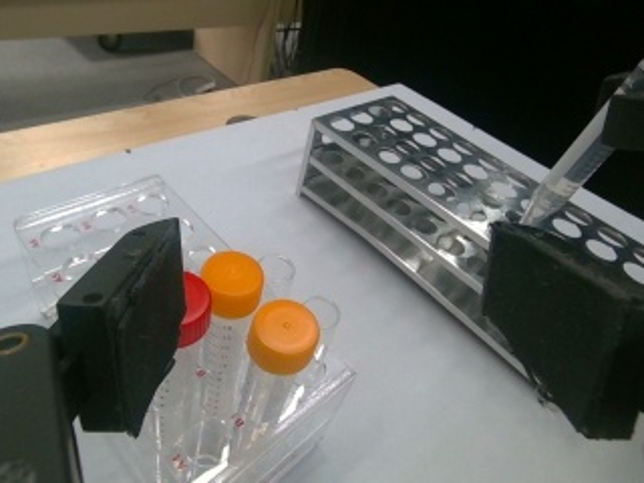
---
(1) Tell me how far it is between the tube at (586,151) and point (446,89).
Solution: 105.9 cm.
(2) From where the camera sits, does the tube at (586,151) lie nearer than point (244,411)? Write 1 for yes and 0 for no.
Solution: 0
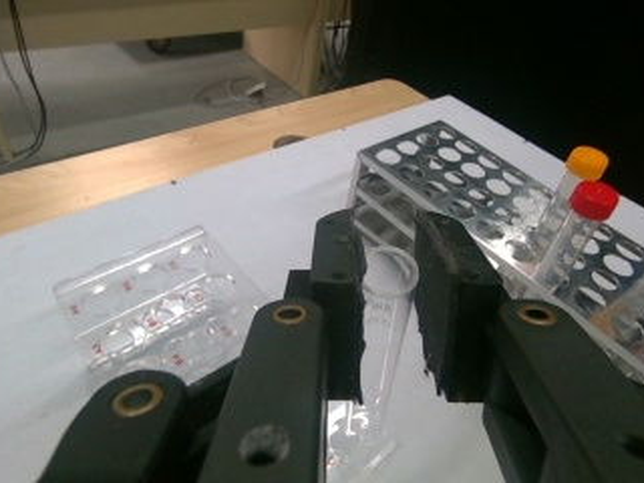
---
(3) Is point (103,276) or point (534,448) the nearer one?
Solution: Point (534,448).
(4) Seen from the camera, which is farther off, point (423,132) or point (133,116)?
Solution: Point (133,116).
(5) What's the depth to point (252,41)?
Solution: 217.3 cm.
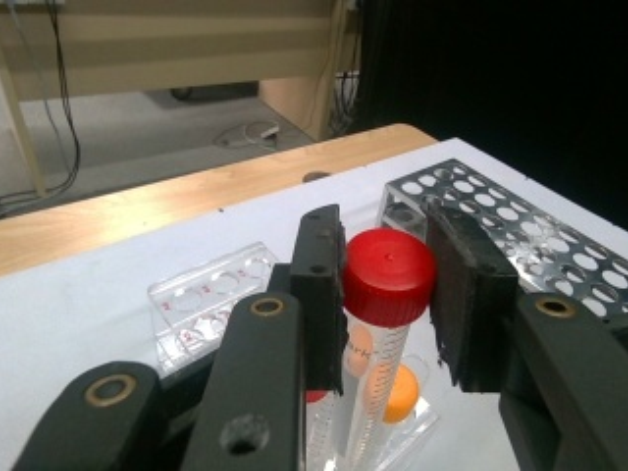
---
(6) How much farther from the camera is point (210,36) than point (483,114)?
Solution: 32.2 cm.
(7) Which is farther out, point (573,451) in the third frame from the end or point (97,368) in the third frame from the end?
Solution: Point (573,451) in the third frame from the end.
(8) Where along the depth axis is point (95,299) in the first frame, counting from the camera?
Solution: 6.4 cm.
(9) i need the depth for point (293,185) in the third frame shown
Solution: 51.9 cm.
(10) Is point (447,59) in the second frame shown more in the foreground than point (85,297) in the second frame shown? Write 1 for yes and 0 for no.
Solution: 0
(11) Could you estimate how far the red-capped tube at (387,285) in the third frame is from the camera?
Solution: 8.8 cm.
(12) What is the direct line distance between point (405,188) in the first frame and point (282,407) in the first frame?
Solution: 17.9 cm.
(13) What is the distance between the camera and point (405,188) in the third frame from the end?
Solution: 29.5 cm.
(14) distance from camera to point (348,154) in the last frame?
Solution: 59.9 cm.
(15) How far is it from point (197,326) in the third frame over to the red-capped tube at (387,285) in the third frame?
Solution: 16.8 cm.
